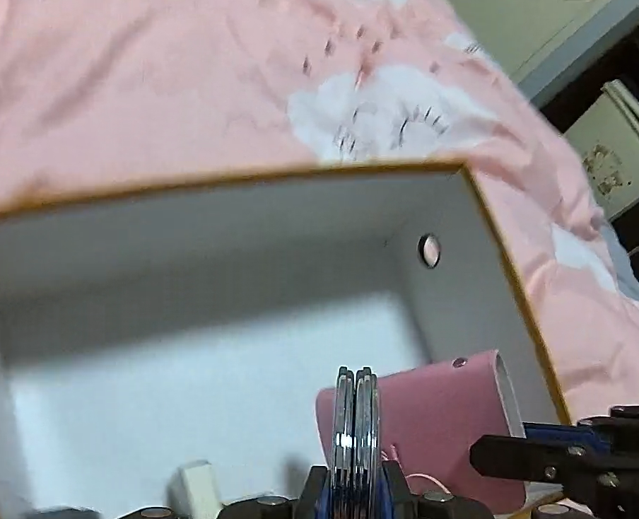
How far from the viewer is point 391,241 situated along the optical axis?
1.327 feet

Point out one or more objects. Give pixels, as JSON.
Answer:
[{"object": "round silver compact mirror", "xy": [353, 436]}]

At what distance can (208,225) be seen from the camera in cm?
29.1

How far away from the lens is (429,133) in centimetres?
50.3

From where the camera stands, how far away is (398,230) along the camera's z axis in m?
0.392

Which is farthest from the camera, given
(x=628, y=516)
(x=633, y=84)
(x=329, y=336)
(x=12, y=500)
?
(x=633, y=84)

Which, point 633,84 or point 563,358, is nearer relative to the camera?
point 563,358

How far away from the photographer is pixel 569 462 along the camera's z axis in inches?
6.84

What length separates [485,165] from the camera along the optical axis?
47.9 cm

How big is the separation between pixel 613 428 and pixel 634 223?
1.767 metres

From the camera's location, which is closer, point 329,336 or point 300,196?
point 300,196

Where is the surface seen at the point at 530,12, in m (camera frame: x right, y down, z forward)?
(0.842, -1.076, 1.921)

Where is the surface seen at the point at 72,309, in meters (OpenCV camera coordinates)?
(-0.155, 0.026, 0.305)

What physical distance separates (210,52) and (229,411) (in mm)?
288

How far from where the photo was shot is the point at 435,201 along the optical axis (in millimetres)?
350

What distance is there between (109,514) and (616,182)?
2044 mm

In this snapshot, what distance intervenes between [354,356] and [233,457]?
0.111 metres

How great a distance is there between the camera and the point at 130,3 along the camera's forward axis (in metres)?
0.384
